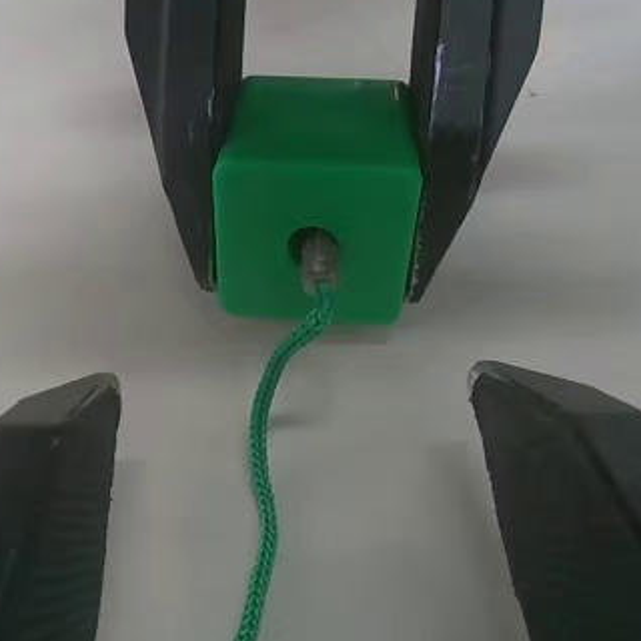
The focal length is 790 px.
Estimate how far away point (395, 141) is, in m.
0.110
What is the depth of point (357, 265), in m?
0.115
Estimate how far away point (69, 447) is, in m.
0.074
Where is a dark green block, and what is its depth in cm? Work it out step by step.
Position in the image: (321, 153)
Edges: (214, 196), (416, 203)
Size in the image = √((416 - 214)² + (203 - 196)²) = 202 px
Physical size ≈ 2.8 cm
Depth = focal length · physical size / size in the image = 790 · 2.8 / 202 = 11.0 cm
